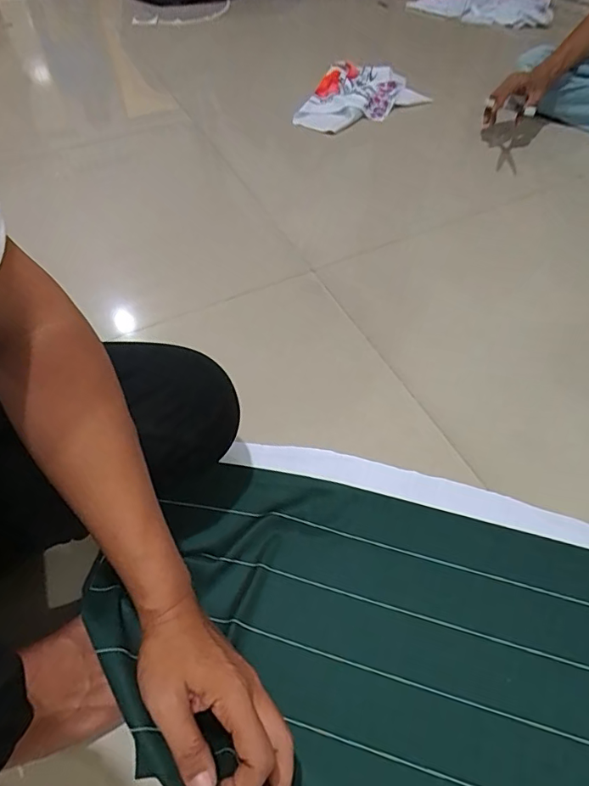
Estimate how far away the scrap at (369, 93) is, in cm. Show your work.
Edge pixels: (294, 125), (416, 91)
True size ≈ 29.5 cm
Apparent size = √((416 - 294)² + (125 - 91)²) = 127 px
Focal length ≈ 490 px
Distance = focal length × true size / apparent size = 490 × 29.5 / 127 = 113.8 cm
